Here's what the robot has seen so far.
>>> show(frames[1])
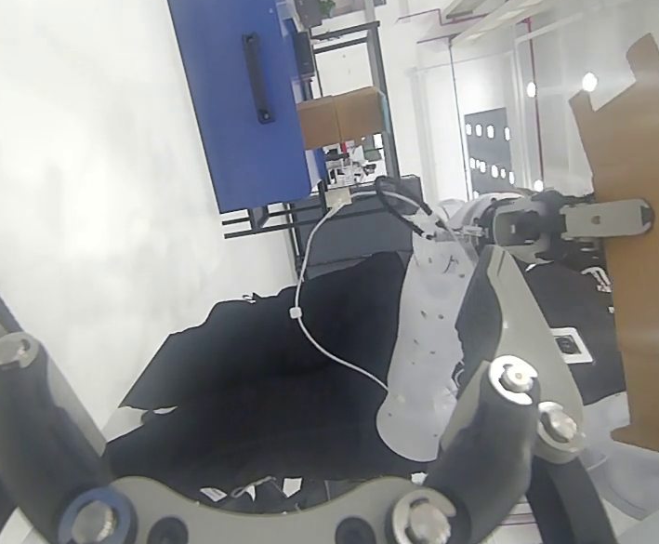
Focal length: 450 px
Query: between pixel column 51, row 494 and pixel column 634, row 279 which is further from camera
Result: pixel column 634, row 279
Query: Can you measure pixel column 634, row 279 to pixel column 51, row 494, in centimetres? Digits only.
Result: 31.6
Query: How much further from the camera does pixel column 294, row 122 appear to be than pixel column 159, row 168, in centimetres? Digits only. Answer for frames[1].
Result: 20.6
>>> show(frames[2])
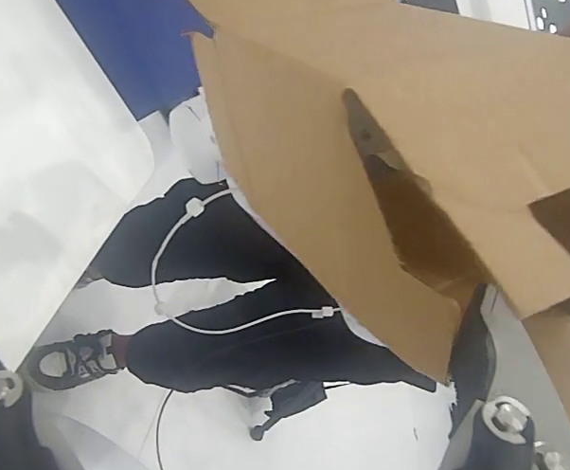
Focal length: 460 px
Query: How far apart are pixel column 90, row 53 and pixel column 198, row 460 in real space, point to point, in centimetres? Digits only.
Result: 139.1
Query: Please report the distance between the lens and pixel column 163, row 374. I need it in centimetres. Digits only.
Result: 92.6
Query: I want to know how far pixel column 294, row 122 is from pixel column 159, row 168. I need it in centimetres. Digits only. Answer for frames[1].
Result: 27.8
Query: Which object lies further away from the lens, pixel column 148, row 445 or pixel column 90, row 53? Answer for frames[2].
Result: pixel column 148, row 445
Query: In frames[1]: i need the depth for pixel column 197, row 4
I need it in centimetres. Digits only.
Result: 64.1
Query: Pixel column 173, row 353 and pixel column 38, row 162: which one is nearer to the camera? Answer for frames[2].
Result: pixel column 38, row 162
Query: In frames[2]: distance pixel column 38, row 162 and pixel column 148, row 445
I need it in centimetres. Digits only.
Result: 114.4
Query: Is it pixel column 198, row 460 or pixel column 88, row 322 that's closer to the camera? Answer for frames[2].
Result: pixel column 88, row 322
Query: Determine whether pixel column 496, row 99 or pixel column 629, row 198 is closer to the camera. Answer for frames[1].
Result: pixel column 629, row 198
